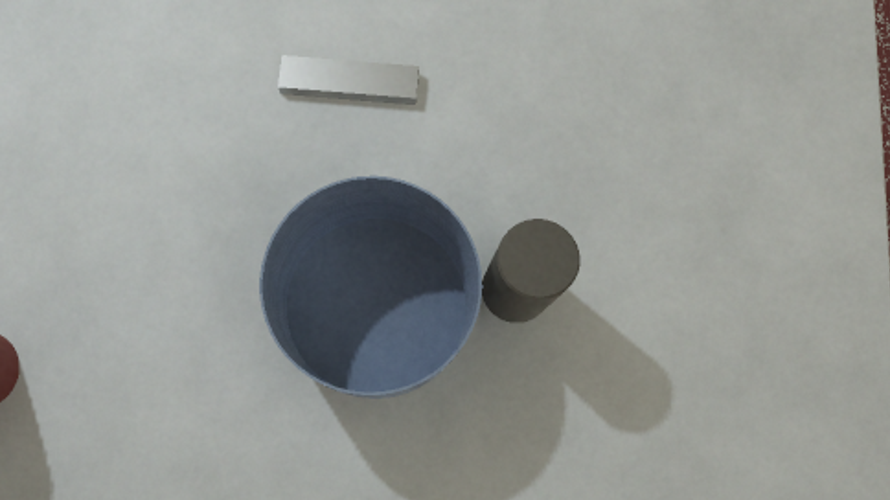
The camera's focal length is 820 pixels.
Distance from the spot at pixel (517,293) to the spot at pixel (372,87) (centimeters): 17.7
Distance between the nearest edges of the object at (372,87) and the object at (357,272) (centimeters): 7.4
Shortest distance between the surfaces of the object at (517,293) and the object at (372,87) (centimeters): 11.0
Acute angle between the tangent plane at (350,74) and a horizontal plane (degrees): 0
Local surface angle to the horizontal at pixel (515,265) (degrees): 0
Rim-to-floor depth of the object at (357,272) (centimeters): 7.5
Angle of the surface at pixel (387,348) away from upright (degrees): 90
